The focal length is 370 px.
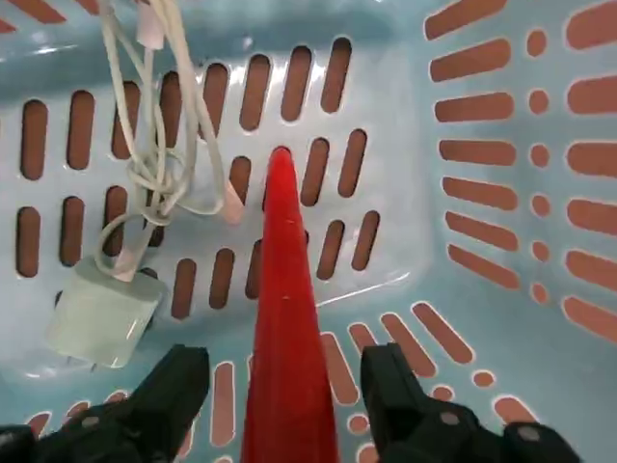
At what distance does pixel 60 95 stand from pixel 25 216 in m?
0.063

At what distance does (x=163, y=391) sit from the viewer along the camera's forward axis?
106 mm

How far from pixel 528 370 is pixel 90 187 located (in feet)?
0.721

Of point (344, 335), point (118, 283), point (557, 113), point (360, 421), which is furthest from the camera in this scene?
point (344, 335)

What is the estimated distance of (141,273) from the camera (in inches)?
7.86

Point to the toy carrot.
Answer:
(283, 318)

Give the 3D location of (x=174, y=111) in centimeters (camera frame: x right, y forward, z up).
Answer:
(-6.8, 18.6, 6.2)

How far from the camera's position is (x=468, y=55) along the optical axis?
156 millimetres

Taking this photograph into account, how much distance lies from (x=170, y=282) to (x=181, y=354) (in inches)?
3.60

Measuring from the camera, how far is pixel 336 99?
0.199 m

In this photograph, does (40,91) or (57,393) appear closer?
(40,91)

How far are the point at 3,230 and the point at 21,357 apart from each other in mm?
71

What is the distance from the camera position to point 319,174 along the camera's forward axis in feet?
0.682

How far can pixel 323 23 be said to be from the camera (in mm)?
186

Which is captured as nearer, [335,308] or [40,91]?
[40,91]

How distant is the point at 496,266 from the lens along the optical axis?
0.175m

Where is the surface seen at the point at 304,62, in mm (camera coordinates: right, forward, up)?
(-4, 191, 89)

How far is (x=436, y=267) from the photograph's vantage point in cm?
22.2
